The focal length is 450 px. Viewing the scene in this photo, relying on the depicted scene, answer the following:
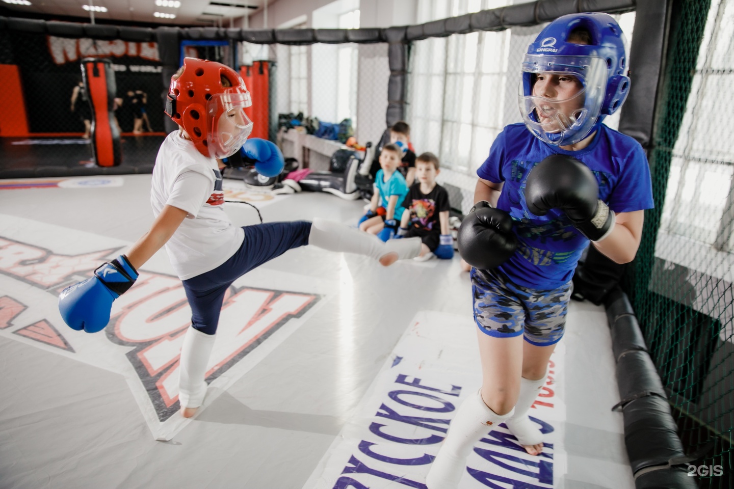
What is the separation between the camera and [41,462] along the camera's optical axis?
1387mm

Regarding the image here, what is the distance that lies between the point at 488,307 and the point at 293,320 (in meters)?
1.36

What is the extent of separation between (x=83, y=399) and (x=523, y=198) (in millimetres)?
1708

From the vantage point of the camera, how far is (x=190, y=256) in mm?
1375

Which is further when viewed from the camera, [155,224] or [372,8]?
[372,8]

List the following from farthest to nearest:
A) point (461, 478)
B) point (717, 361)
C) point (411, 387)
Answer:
point (717, 361) → point (411, 387) → point (461, 478)

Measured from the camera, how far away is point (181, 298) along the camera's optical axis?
8.27 ft

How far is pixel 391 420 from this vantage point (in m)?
1.63

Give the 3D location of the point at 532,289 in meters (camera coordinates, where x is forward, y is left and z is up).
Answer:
(1.20, -0.45, -0.12)

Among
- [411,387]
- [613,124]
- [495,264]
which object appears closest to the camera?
[495,264]

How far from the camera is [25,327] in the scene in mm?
2162

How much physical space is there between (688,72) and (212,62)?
2.43m

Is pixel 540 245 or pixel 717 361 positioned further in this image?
pixel 717 361

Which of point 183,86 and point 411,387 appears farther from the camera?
point 411,387

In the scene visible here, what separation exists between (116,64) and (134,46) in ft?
2.75

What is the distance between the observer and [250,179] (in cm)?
532

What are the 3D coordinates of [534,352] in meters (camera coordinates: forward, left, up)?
(1.33, -0.50, -0.32)

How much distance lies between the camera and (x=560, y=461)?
1492 mm

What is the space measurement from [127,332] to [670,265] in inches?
115

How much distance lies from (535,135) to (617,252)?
1.10 ft

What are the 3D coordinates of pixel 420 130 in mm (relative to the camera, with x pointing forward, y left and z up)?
(5594, -668, 1429)

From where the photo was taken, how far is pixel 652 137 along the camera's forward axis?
8.30ft

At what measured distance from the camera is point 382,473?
55.0 inches
